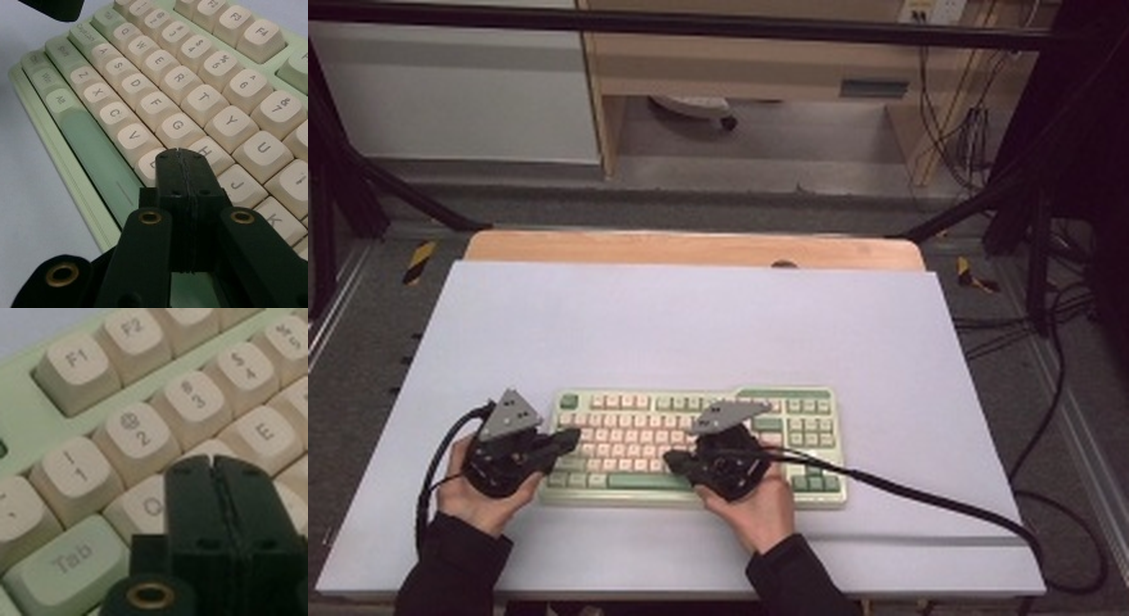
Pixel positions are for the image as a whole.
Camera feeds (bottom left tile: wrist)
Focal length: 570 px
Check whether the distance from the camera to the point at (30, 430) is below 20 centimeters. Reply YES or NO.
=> YES
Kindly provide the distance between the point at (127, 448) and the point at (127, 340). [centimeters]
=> Estimated: 3.4 centimeters.
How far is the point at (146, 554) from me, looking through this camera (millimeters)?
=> I'd estimate 84 millimeters.
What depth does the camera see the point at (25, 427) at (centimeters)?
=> Close to 15.1 centimeters.
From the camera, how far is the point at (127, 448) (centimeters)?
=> It's about 14.1 centimeters away.
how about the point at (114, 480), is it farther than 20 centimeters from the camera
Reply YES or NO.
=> NO
